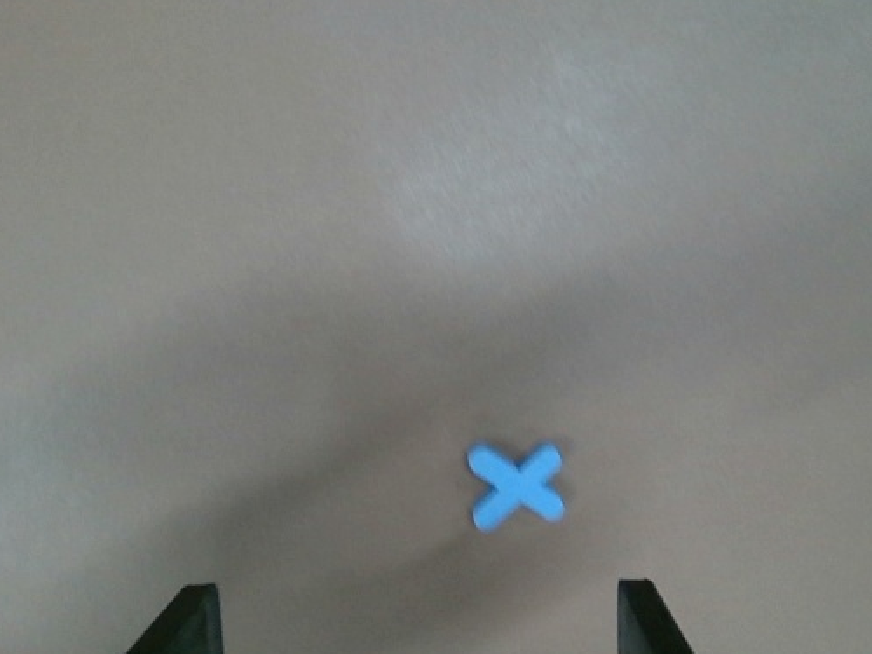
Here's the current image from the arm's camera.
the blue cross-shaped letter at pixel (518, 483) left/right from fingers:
0.030 meters right
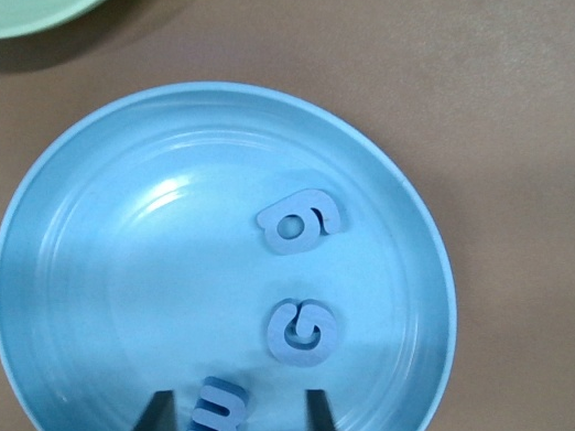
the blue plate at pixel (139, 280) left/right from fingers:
0.049 meters left
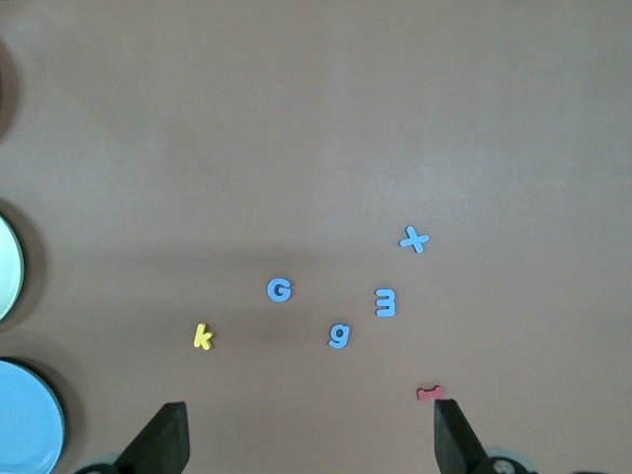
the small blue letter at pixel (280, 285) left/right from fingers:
0.065 meters left
